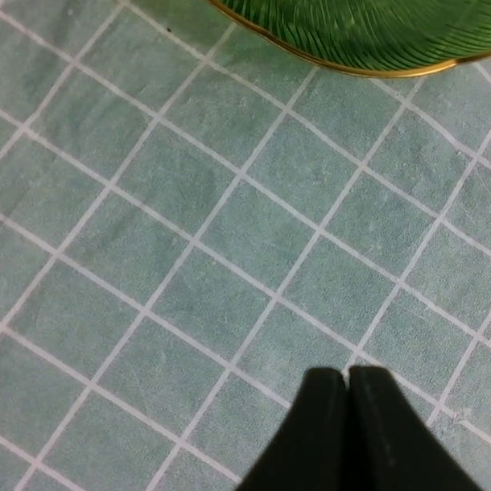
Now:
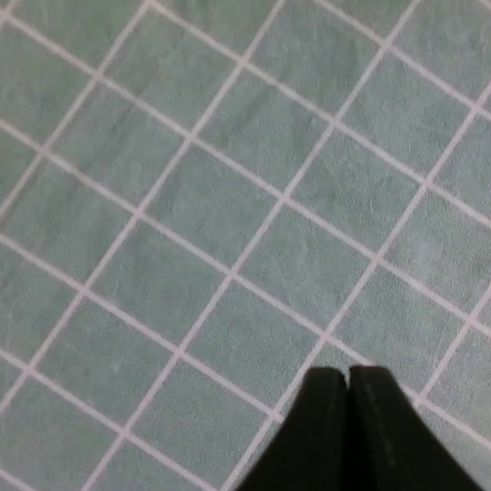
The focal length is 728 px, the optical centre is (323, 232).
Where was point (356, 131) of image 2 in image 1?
[214, 249]
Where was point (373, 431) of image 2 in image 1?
on the gripper
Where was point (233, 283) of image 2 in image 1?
[92, 393]
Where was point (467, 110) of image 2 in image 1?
[311, 232]
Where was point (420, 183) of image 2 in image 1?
[270, 297]
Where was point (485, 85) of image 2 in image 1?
[327, 211]
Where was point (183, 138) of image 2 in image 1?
[50, 255]
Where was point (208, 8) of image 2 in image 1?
[79, 138]
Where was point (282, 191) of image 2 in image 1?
[143, 305]
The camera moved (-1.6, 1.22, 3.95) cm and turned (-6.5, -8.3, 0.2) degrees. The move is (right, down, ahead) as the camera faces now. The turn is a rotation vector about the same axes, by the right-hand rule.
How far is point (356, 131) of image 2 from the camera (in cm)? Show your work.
In image 1: (214, 249)
Lens distortion: small
Without the rotation = (214, 249) rotated by (6.5, 8.3, -0.2) degrees = (320, 167)
Shift in x = 320 − 356 = -36 px
Pixels from centre = 320 − 323 = -3 px
Depth = (focal length × move right − pixels from centre × move ahead) ÷ shift = (728 × (-1.6) − (-3) × 3.95) ÷ (-36) = (-1164.8 − (-11.85)) ÷ (-36) = -1152.95 ÷ (-36) = 32.0 cm
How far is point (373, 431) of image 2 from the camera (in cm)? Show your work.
In image 1: it moves with the camera, so can't triangulate
Estimated depth ≈ 9.2 cm
